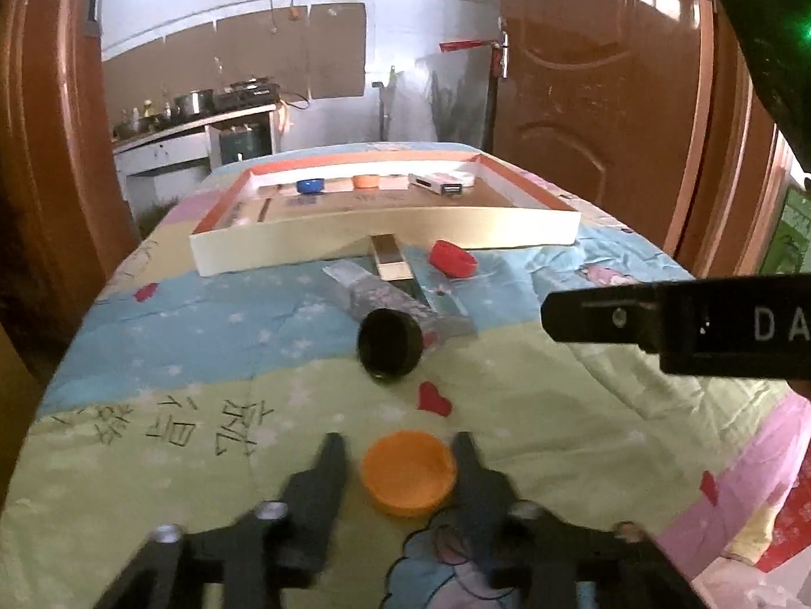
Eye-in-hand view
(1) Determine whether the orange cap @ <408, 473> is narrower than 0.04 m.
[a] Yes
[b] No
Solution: a
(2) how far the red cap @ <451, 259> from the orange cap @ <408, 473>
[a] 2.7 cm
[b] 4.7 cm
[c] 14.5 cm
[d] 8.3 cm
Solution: c
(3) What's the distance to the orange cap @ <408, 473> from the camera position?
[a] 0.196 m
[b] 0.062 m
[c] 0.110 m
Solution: c
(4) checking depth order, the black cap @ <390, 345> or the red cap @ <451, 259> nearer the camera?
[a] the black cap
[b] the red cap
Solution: a
